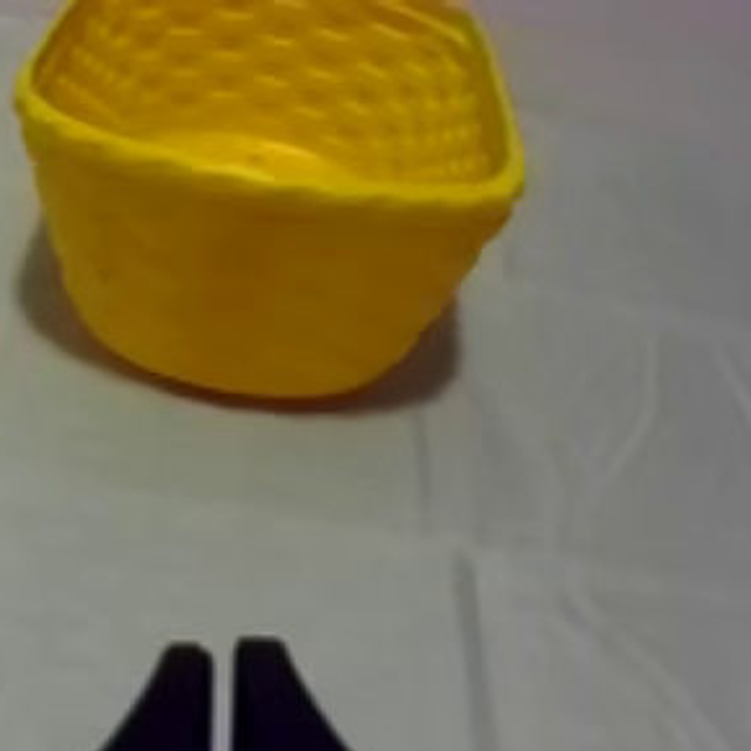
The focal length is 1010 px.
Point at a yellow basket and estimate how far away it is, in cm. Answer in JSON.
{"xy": [273, 135], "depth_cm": 49.9}
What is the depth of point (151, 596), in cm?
31.3
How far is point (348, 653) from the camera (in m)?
0.314
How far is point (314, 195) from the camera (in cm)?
29.3
